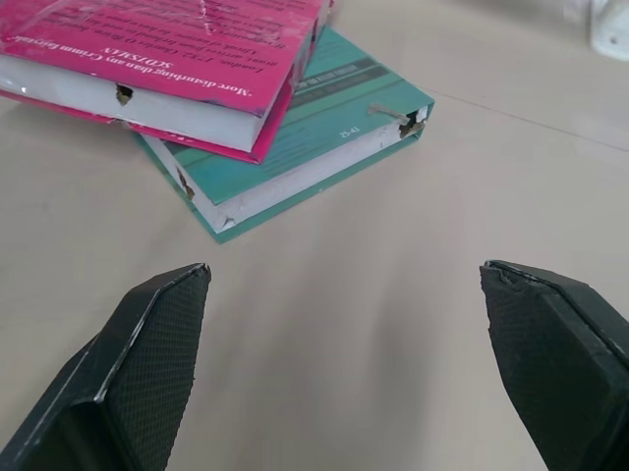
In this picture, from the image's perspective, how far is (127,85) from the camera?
173mm

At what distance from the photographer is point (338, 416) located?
0.147m

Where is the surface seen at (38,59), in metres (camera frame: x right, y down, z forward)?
(-0.123, -0.080, 0.173)

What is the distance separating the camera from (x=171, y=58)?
0.631ft

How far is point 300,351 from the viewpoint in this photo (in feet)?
0.534

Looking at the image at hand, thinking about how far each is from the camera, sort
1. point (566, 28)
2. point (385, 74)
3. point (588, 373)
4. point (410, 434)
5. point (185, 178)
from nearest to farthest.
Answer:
point (588, 373) < point (410, 434) < point (185, 178) < point (385, 74) < point (566, 28)

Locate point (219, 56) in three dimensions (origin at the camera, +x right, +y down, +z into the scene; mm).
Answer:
(-48, -93, 201)

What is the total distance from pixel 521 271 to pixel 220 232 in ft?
0.474

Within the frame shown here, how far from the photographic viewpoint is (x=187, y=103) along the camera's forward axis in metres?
0.175

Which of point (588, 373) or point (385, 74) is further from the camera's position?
point (385, 74)

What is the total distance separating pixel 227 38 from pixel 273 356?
0.566 feet

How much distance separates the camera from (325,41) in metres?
0.285

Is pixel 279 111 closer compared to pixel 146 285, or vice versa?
pixel 146 285

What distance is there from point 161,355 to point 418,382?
0.118 m

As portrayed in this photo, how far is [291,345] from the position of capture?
6.46 inches

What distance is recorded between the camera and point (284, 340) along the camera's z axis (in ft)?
0.542

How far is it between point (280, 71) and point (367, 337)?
0.464ft

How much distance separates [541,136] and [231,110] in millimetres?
240

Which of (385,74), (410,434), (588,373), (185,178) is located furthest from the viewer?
(385,74)

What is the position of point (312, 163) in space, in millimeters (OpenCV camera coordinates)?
(1, -38, 208)

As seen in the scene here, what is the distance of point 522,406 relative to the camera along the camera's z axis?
7.8 centimetres

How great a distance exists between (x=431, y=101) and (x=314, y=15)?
0.324 ft

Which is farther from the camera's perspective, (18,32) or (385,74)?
(385,74)
